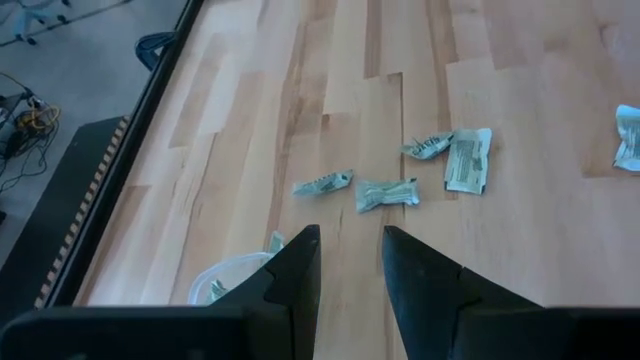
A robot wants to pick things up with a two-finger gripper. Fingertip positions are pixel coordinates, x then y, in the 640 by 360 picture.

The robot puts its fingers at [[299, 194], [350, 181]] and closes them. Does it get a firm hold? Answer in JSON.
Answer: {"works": false, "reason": "slips"}

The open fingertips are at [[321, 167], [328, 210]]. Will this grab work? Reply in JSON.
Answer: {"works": true}

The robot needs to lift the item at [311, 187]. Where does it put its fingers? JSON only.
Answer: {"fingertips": [[321, 173], [323, 204]]}

